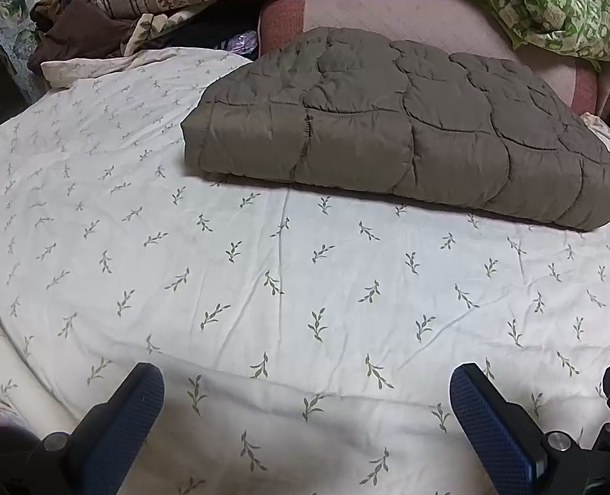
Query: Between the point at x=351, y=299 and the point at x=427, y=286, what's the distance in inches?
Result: Roughly 2.6 inches
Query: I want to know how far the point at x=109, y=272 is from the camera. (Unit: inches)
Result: Roughly 10.8 inches
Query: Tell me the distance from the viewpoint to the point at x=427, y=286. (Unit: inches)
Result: Roughly 10.8 inches
